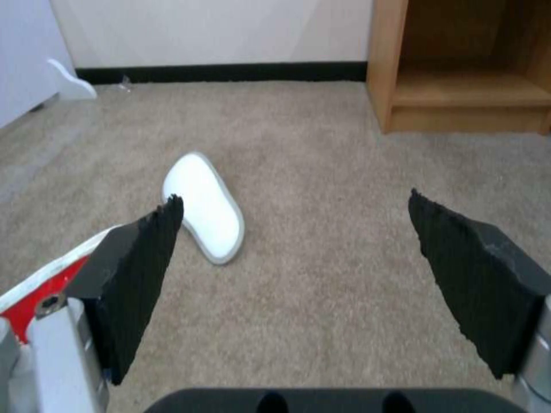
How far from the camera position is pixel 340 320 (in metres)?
0.407

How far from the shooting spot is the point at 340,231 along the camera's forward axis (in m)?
0.524

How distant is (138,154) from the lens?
74.4cm

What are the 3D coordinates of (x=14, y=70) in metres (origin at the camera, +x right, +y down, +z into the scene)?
(-0.822, -0.323, 0.872)

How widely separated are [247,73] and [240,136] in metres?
0.346

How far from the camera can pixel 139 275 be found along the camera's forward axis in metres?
0.089

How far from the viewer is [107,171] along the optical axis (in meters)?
0.693

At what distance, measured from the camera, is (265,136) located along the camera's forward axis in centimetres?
77.4

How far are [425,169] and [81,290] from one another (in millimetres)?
693

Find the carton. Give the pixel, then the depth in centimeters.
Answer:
(34, 286), 34.9 centimeters

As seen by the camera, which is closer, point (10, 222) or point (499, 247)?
point (499, 247)

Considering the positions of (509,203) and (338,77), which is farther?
(338,77)

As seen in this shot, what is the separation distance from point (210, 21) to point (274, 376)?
0.923 m

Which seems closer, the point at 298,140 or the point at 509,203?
the point at 509,203

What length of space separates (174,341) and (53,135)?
760 millimetres

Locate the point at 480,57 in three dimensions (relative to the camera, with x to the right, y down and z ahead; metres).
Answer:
(0.657, -0.365, 0.900)

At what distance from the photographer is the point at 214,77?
3.463 ft

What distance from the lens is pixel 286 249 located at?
500mm
